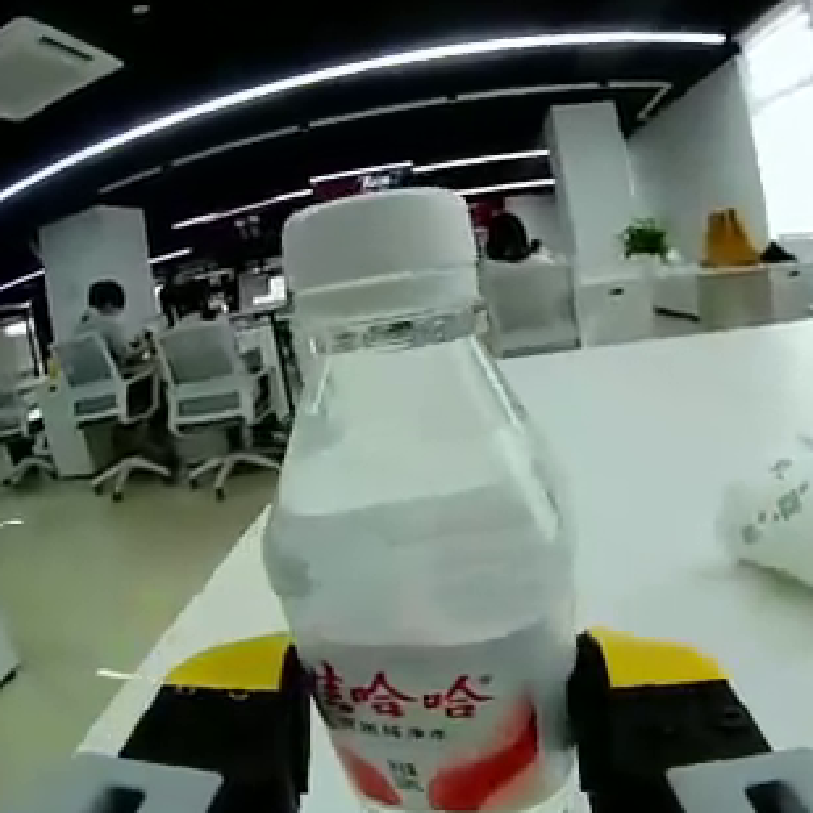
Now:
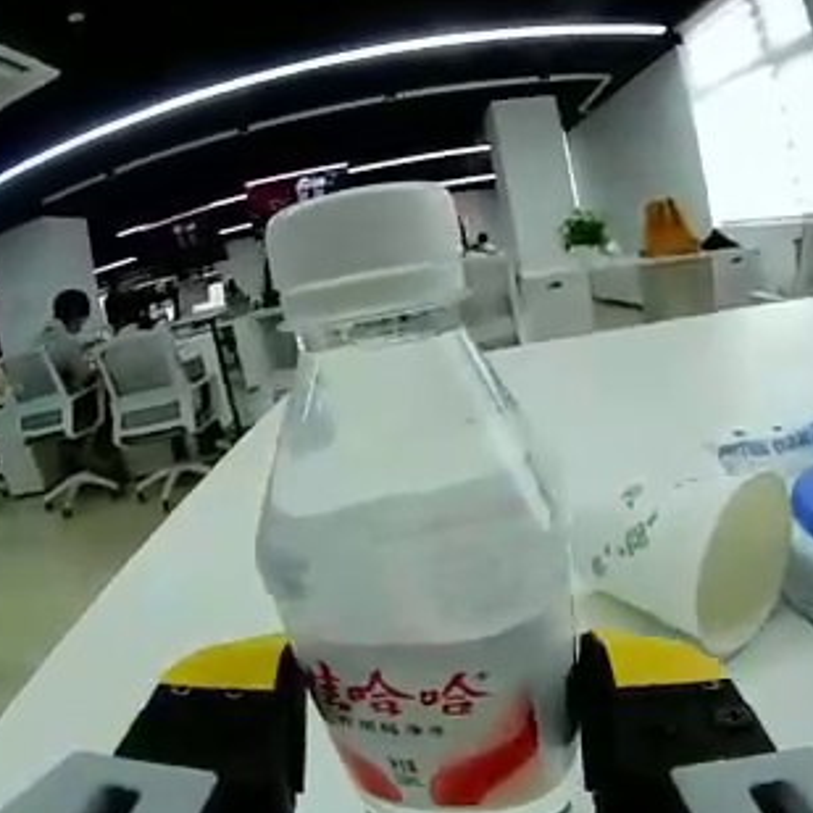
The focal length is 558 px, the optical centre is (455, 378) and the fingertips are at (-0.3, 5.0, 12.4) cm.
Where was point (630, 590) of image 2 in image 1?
[779, 555]
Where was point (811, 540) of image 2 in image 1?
out of view
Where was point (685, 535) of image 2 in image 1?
out of view
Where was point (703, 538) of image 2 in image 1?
out of view
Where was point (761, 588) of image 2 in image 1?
out of view
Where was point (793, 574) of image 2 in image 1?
out of view
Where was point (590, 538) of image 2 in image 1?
[744, 507]
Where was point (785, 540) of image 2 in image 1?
out of view
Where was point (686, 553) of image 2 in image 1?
out of view
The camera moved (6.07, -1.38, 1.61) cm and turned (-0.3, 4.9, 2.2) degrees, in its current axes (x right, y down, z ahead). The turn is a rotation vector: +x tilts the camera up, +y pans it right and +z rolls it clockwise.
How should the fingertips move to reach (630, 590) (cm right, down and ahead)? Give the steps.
Same point in image 1: (779, 555)
Lens distortion: too large to triangulate
Depth ≈ 20.9 cm
Right of the camera ≈ 7.2 cm
Down from the camera ≈ 8.7 cm
From the fingertips = (right, down, depth) − fingertips = (7.2, 8.7, 20.9) − (-0.3, 5.0, 12.4) = (7.5, 3.7, 8.5) cm
Between the fingers? no
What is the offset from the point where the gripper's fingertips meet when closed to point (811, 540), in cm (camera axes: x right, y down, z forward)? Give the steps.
Same point in image 1: out of view, so can't triangulate
Depth ≈ 21.8 cm
Right of the camera ≈ 17.0 cm
Down from the camera ≈ 7.7 cm
From the fingertips = (right, down, depth) − fingertips = (17.0, 7.7, 21.8) − (-0.3, 5.0, 12.4) = (17.3, 2.7, 9.4) cm
Between the fingers? no
